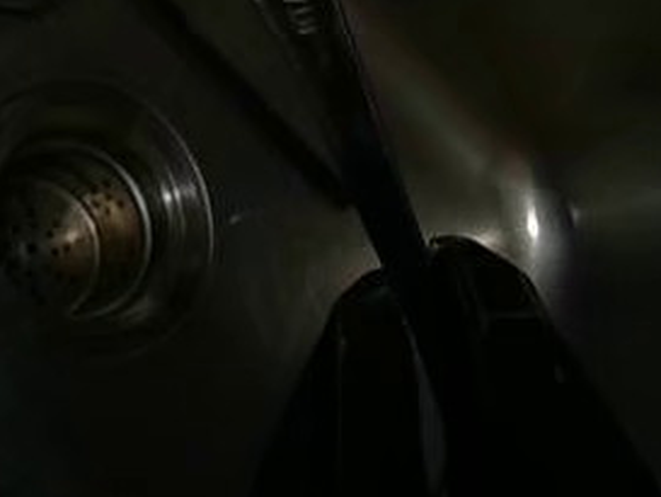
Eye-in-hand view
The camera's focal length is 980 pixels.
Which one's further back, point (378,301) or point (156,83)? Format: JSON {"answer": "point (156,83)"}
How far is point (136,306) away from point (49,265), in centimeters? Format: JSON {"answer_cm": 4.3}
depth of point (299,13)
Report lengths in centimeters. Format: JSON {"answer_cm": 8.1}
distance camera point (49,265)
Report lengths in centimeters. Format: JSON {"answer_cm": 39.3}
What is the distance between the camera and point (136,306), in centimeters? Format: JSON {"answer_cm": 41.8}
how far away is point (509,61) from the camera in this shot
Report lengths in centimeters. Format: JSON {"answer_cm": 43.5}
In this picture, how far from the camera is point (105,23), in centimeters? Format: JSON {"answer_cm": 42.0}
